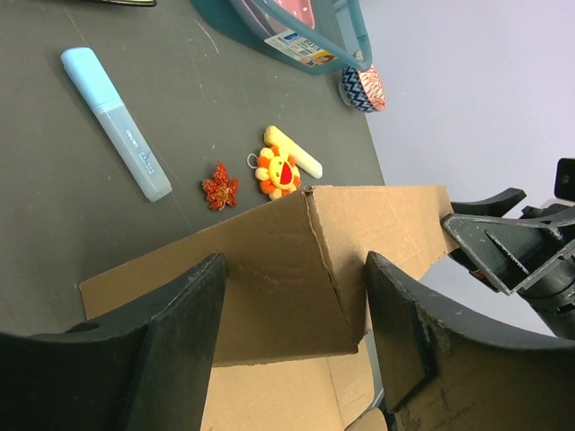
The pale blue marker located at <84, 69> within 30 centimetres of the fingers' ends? yes
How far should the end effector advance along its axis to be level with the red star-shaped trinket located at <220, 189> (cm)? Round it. Something like 15 centimetres.
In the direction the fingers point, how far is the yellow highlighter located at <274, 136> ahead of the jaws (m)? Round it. 0.26 metres along the approach axis.
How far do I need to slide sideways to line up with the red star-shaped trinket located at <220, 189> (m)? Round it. 0.07 metres to the left, approximately.
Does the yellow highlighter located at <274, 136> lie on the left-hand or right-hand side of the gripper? Pretty sure it's left.
